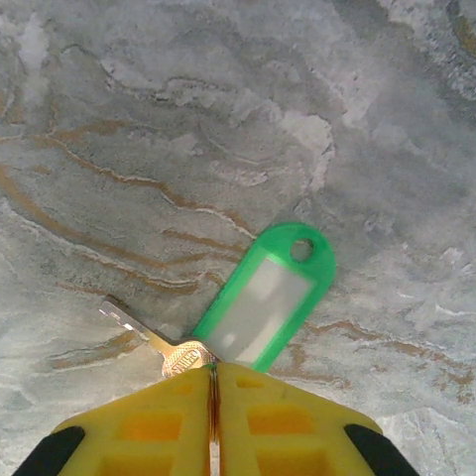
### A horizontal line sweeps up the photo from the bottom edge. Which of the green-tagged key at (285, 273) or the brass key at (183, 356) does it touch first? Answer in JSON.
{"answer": "the brass key"}

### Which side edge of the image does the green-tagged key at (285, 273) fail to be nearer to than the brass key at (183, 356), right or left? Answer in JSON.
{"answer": "left"}

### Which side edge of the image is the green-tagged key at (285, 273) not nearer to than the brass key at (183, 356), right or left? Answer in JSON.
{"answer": "left"}

